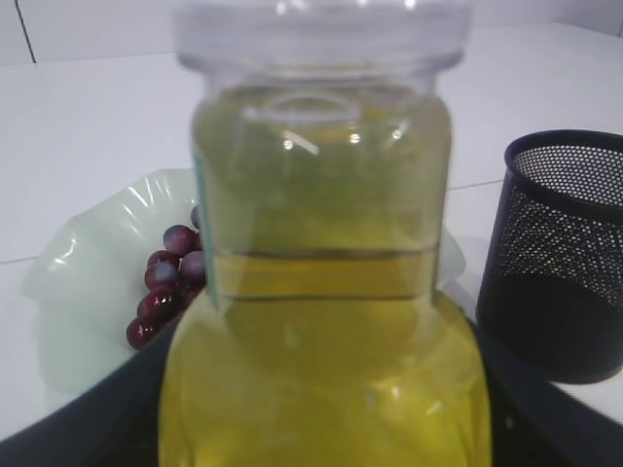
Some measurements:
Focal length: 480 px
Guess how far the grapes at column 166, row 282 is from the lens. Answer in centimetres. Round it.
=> Approx. 27 cm
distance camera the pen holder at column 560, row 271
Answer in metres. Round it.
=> Approx. 0.22 m
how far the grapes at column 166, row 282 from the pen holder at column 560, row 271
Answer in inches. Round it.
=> Approx. 8 in
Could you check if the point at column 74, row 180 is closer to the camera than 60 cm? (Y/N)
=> Y
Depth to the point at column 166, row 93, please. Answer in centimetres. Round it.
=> Approx. 66 cm
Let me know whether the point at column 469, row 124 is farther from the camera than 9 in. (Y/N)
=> Y
